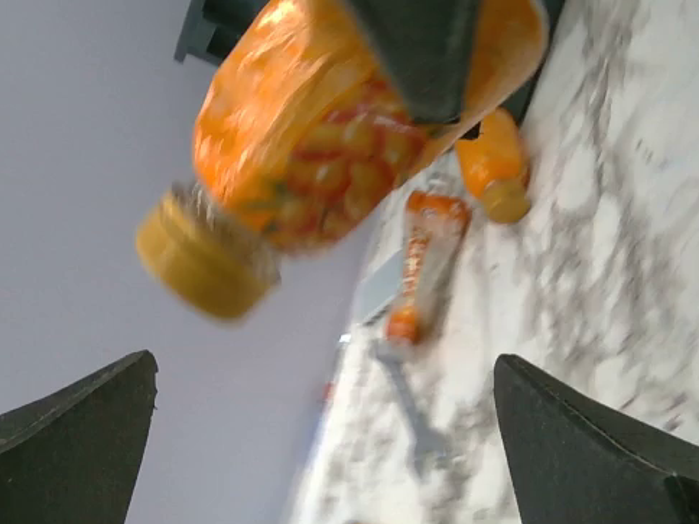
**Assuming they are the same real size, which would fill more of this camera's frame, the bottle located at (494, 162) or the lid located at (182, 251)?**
the lid

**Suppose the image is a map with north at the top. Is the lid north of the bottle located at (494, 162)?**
no

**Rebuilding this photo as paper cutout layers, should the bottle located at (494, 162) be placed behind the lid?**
yes

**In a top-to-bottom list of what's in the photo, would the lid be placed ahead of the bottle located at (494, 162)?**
no

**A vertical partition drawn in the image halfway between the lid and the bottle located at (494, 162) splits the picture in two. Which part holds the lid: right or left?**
left

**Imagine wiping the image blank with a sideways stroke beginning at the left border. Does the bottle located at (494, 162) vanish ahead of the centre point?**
no

